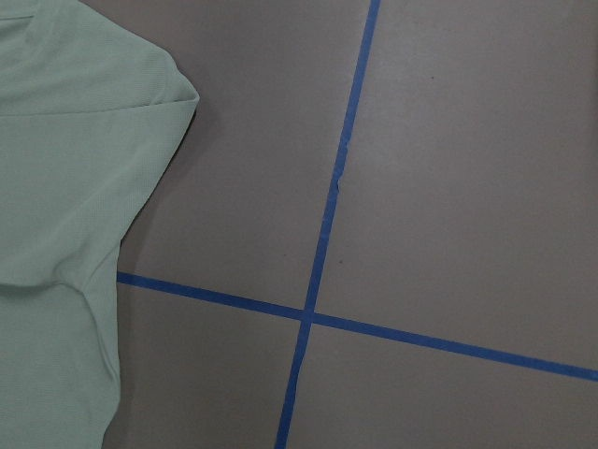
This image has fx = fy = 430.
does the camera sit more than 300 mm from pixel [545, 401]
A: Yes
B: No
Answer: A: Yes
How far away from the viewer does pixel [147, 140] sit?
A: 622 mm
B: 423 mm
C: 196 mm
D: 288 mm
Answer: B: 423 mm
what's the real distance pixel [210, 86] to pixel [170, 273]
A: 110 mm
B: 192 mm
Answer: B: 192 mm
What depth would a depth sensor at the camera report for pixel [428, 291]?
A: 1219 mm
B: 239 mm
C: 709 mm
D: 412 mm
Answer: D: 412 mm
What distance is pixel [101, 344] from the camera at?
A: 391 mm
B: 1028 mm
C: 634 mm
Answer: A: 391 mm
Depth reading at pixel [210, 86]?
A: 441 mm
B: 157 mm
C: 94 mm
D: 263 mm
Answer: A: 441 mm
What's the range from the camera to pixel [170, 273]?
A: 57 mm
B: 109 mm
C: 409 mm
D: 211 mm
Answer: C: 409 mm
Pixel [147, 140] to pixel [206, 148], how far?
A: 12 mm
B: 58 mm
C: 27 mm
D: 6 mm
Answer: B: 58 mm
